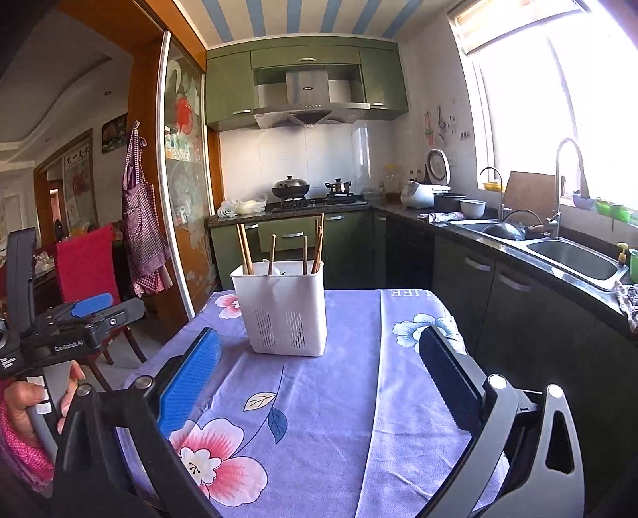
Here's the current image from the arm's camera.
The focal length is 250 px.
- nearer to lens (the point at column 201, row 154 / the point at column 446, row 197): the point at column 446, row 197
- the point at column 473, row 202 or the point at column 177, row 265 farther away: the point at column 177, row 265
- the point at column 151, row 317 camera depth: 1.96m
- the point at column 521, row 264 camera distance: 0.51m
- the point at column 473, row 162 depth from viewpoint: 1.29m
